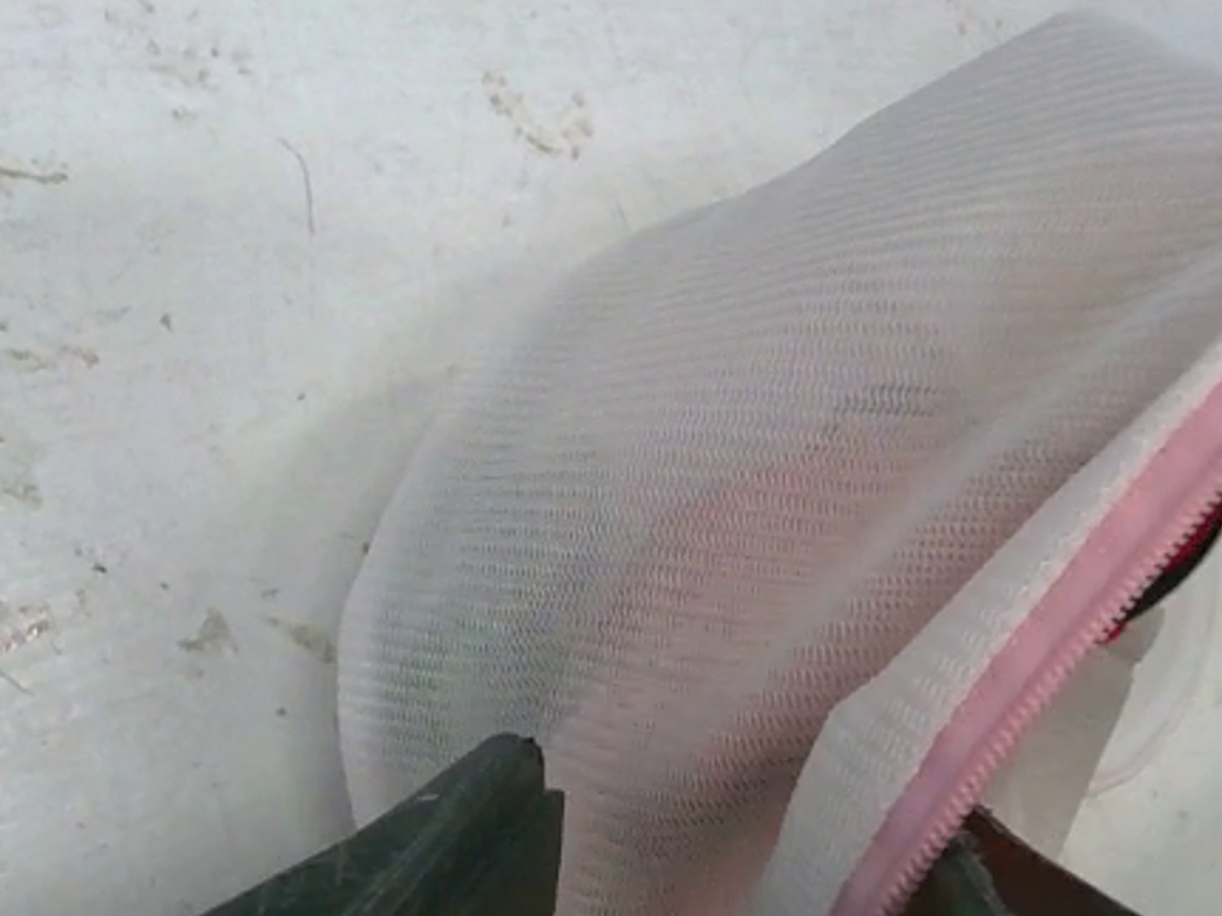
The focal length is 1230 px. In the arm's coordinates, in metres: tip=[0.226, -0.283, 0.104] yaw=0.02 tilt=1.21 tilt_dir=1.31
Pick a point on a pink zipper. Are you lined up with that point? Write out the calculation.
Pink zipper: pixel (1203, 455)
Going straight down, the gripper lands at: (708, 764)
Error right in the image ≈ 0.005 m
Error up in the image ≈ 0.020 m
Image right, in the arm's axes = (cos(yaw), sin(yaw)) = (cos(0.02), sin(0.02)) = (1.000, 0.020)
Image up, in the arm's axes = (-sin(yaw), cos(yaw)) = (-0.020, 1.000)
Move = error right × image right + error up × image up = 0.005 × (1.000, 0.020) + 0.020 × (-0.020, 1.000) = (0.005, 0.020) m
Target = tip + move = (0.226, -0.283) + (0.005, 0.020) = (0.231, -0.263) m
Distance to move = √(0.005² + 0.020²) = 0.021 m
Lined up (within 0.02 m)? 0.021 ≥ 0.02, so no
